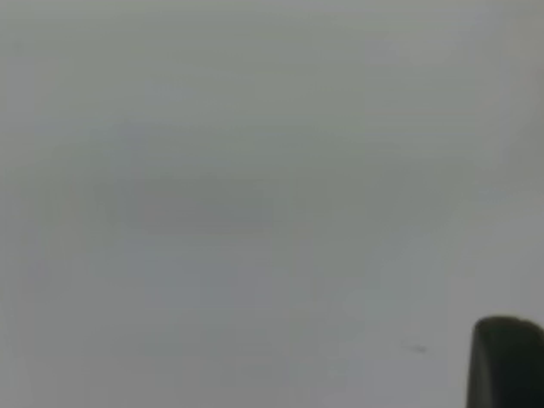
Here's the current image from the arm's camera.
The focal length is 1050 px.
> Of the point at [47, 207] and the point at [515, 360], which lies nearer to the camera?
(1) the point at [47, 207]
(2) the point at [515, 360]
(2)
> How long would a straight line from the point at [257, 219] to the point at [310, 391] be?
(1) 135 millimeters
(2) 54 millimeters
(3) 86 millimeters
(3)
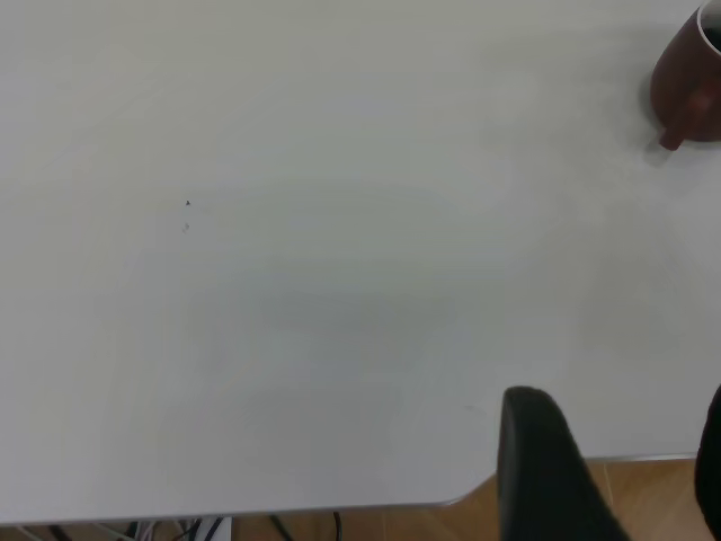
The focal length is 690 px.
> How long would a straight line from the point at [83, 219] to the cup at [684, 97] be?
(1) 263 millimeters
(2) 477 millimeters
(2)
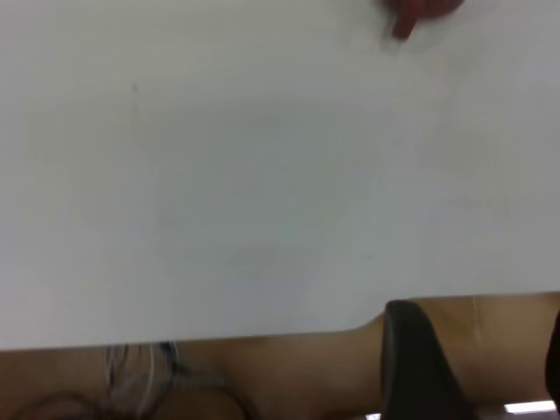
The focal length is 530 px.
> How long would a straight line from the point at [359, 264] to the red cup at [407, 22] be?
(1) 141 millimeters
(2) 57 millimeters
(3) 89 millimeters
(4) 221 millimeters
(4)
